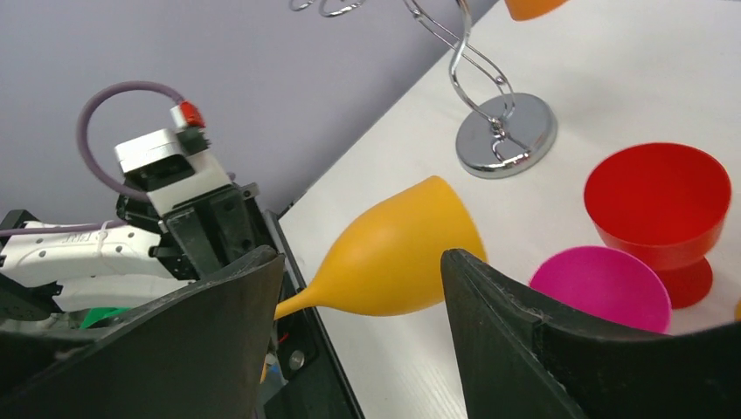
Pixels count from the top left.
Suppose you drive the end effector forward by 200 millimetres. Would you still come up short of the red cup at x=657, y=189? no
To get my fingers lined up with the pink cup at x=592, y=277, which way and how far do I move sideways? right: 176 millimetres
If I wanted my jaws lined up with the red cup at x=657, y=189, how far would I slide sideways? right: 231 millimetres
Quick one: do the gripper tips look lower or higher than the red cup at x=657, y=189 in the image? lower
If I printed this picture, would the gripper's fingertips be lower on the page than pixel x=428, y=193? yes
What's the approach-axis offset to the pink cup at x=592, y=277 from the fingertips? ~63 millimetres
